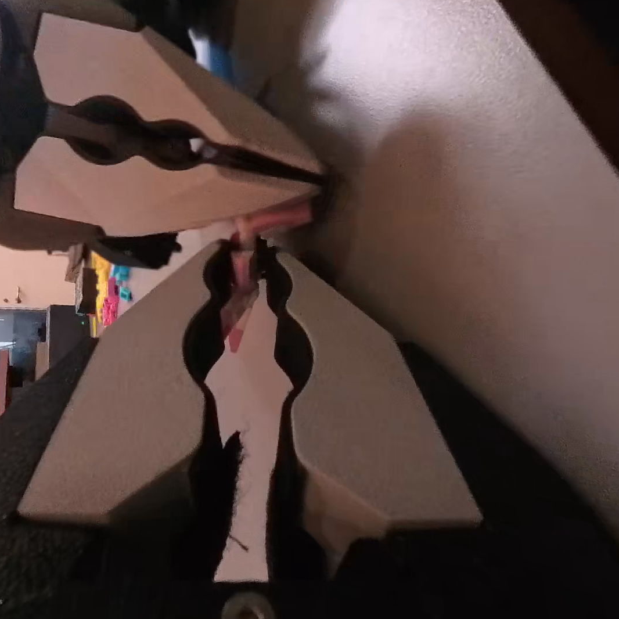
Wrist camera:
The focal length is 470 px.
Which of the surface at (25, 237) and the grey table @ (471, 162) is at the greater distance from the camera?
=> the surface at (25, 237)
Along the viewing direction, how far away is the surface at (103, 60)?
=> 12.9 cm
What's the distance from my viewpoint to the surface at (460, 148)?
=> 9.8 cm
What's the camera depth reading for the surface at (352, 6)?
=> 13.0 cm
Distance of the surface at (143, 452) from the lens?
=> 7.0 cm
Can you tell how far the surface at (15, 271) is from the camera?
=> 406.2 cm
